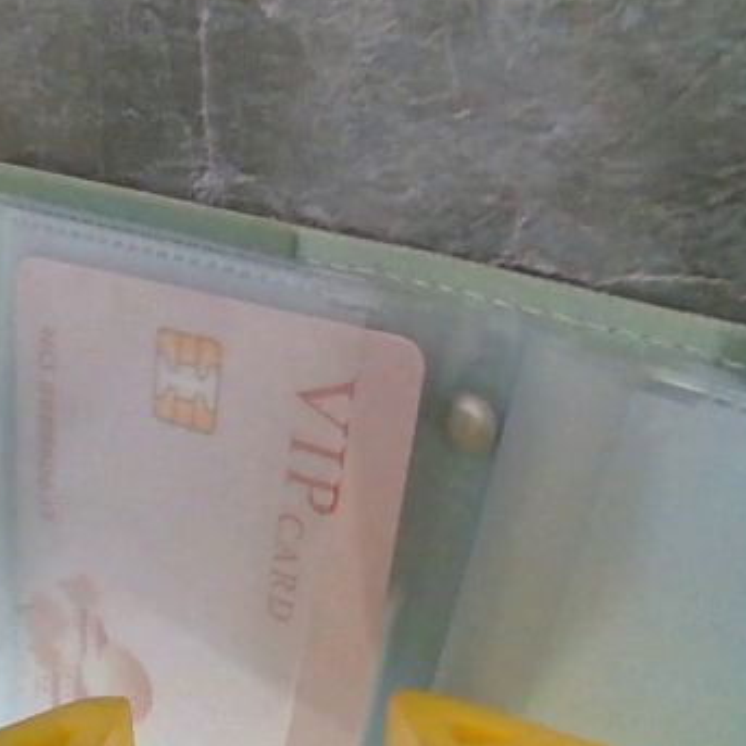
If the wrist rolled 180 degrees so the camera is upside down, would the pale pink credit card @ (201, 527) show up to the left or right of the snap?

Right.

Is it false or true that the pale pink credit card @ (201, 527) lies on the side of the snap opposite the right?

True.

